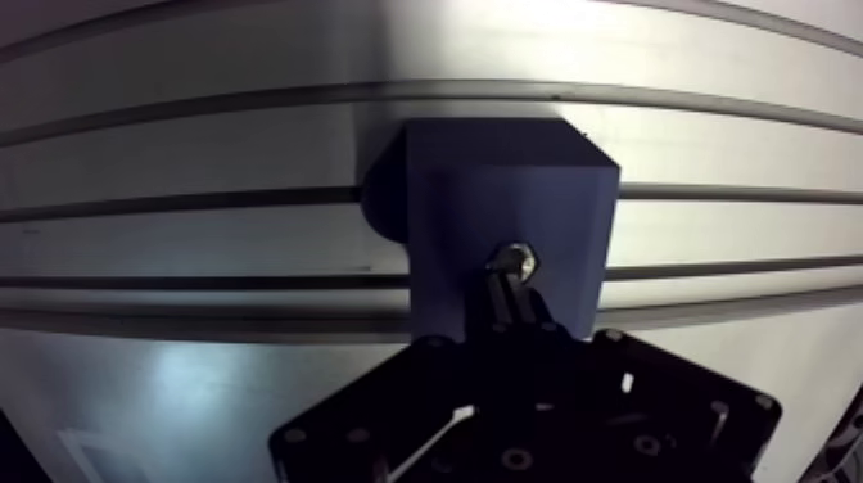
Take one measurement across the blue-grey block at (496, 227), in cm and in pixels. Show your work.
Actual size ~ 7.3 cm
Edges: (407, 230), (610, 224)
Size in pixels = sqrt((610 - 407)**2 + (230 - 224)**2) = 203 px
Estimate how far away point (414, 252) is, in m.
0.172
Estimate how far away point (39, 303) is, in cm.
27.0
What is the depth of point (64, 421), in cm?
31.0
